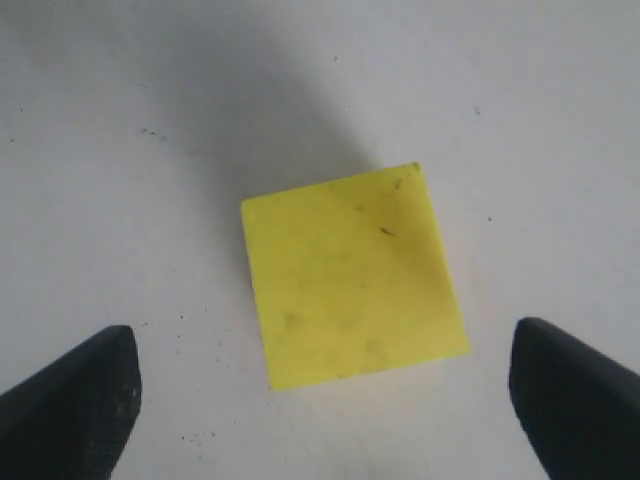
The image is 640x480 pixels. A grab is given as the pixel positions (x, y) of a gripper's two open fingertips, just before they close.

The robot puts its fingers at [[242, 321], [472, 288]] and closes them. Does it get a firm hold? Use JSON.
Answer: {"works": true}

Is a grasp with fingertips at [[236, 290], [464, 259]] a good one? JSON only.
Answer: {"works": true}

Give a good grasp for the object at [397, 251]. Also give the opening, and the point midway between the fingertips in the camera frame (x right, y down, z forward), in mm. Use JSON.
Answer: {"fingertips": [[239, 305], [464, 261]], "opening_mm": 81, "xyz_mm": [11, 22, 173]}

